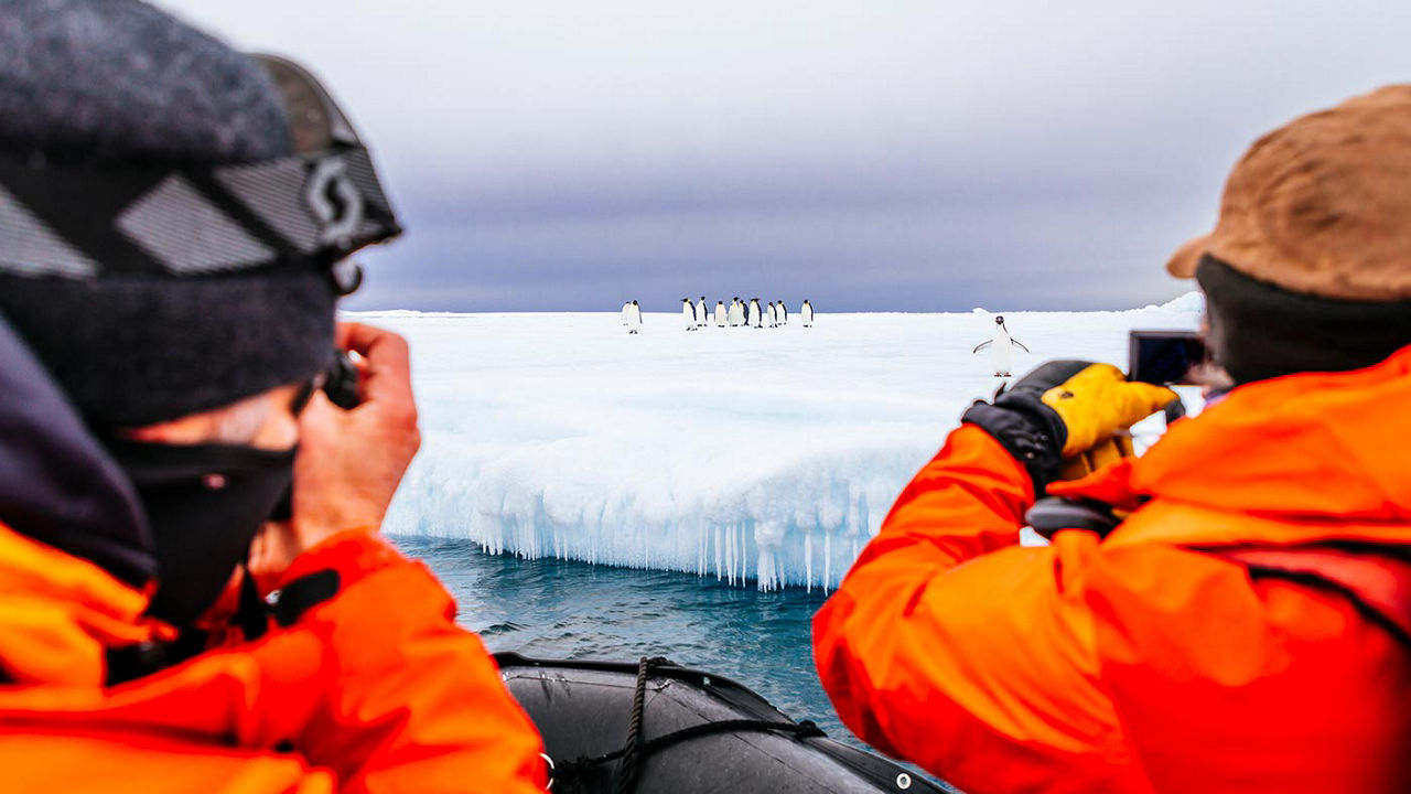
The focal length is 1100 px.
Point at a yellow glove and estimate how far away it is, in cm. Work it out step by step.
Location: (1068, 417)
Edge pixels: (961, 420), (1175, 397)
Size in pixels = sqrt((1175 - 961)**2 + (420 - 397)**2) = 215 px
Real size ~ 27.0 cm
Depth = focal length * real size / size in pixels = 1100 * 27.0 / 215 = 138.1 cm
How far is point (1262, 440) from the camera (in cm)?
103.8
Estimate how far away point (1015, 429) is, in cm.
134.1
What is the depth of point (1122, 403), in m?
1.393
